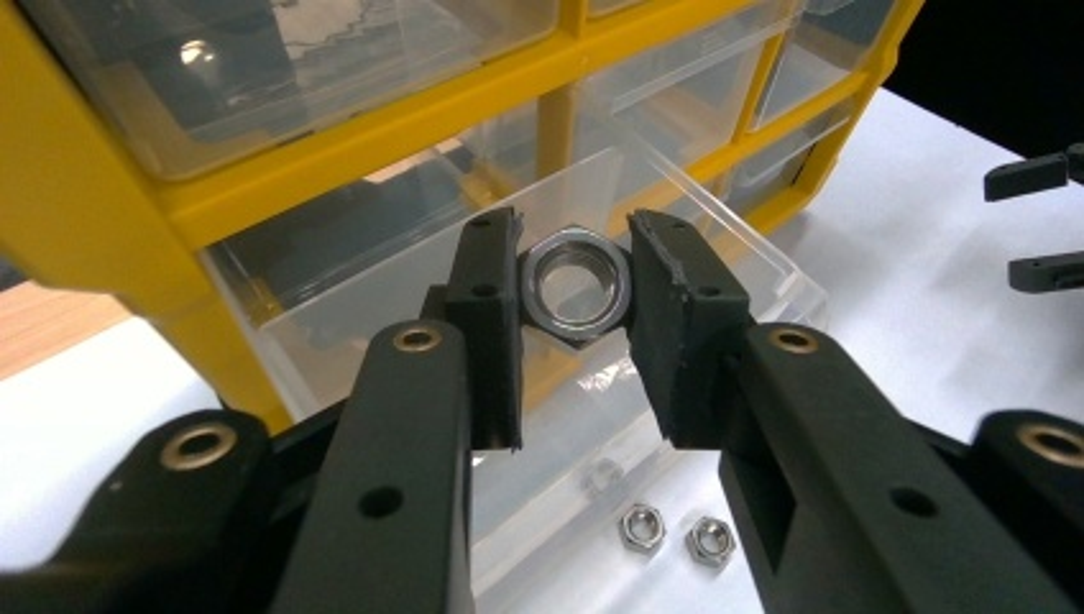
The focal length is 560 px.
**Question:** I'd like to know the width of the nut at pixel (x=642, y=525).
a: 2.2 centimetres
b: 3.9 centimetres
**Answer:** a

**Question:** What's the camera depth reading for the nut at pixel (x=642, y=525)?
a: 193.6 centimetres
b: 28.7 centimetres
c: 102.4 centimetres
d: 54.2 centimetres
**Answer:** b

